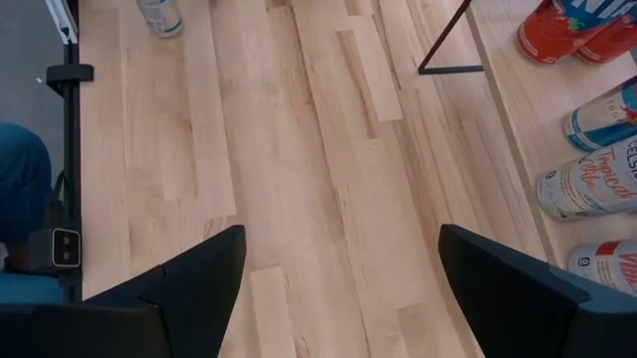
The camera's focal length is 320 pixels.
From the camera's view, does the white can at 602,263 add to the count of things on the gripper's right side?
yes
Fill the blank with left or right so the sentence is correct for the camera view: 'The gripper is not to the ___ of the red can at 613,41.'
right
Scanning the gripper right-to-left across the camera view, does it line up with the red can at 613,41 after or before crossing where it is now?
before
